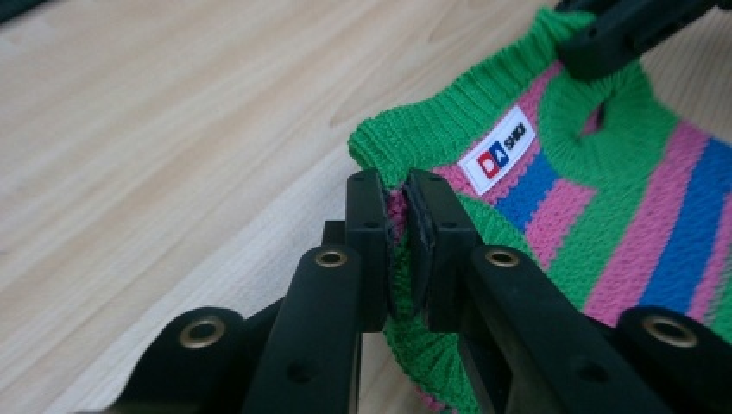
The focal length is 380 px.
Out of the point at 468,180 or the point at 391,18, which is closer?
the point at 468,180

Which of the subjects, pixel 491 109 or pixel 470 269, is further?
pixel 491 109

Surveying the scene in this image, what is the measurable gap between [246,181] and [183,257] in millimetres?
39

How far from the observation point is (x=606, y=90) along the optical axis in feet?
0.526

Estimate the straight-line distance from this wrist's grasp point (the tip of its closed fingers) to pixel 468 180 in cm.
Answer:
3.1

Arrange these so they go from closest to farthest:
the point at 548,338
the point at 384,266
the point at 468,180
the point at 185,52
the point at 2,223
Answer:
the point at 548,338 → the point at 384,266 → the point at 468,180 → the point at 2,223 → the point at 185,52

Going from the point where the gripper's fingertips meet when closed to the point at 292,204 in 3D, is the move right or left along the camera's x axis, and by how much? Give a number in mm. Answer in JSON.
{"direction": "left", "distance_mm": 40}

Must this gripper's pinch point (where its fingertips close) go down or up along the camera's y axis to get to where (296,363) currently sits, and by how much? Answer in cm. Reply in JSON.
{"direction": "down", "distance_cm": 2.0}

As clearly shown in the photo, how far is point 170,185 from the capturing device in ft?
0.513

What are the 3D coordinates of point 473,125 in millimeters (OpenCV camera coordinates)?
(39, -30, 137)

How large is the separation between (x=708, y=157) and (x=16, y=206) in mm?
285

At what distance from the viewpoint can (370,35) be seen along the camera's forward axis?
202mm

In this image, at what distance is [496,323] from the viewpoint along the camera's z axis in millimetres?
62

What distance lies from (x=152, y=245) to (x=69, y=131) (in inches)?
3.02

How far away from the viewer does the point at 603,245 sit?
127mm

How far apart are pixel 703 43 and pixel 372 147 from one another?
0.700 ft

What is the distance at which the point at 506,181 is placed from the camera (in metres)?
0.134

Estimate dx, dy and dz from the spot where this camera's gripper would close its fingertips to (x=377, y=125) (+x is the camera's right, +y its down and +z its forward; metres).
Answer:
(-0.007, -0.026, 0.000)

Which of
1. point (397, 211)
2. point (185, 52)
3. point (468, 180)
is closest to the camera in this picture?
point (397, 211)

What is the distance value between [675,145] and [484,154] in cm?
9.2

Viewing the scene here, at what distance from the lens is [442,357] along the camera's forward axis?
0.098m

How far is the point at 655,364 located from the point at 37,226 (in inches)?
7.75

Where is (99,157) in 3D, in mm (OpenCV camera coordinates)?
(-117, -22, 163)

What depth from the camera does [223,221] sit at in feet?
0.488

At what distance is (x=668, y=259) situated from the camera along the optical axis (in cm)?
12.3

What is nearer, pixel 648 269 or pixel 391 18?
pixel 648 269

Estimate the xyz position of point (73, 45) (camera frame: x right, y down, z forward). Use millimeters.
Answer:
(-154, -85, 196)
